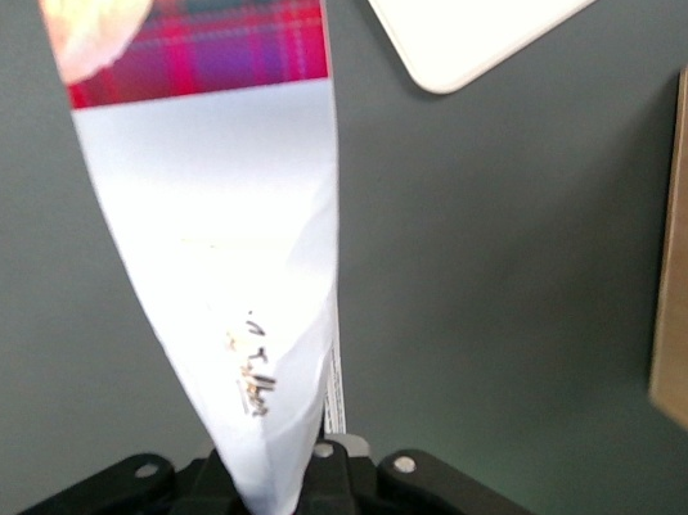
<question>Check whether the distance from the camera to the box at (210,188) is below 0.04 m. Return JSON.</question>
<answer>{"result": false}</answer>
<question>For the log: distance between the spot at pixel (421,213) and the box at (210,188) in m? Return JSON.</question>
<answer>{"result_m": 0.42}</answer>
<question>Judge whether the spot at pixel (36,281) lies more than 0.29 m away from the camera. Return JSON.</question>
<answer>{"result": true}</answer>
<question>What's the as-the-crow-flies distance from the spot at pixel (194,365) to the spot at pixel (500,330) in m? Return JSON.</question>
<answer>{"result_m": 0.50}</answer>
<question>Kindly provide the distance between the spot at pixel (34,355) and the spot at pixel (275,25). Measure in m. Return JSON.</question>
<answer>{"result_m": 0.52}</answer>
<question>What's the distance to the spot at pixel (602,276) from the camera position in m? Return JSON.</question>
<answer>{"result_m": 0.54}</answer>
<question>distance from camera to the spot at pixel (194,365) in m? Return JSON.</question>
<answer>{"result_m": 0.09}</answer>
